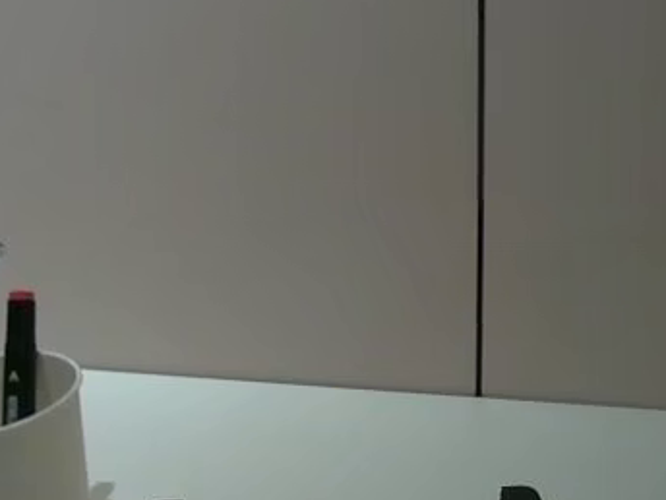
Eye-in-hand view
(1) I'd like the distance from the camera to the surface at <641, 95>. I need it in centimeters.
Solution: about 46.2cm
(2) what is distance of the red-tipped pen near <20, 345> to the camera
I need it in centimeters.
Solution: about 40.8cm
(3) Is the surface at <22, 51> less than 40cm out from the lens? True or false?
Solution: false
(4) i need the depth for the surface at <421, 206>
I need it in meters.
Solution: about 0.524m
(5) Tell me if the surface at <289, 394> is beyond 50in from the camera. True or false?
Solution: false
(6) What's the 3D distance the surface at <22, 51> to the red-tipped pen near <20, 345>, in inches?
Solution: about 9.8in
